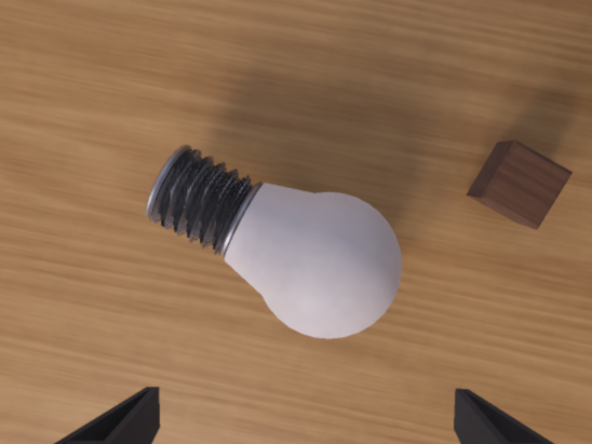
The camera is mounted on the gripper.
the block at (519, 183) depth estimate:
15.3 centimeters
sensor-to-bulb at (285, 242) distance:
14.1 centimeters
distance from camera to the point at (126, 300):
18.5 centimeters
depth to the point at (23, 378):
19.1 centimeters
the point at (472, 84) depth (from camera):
16.9 centimeters
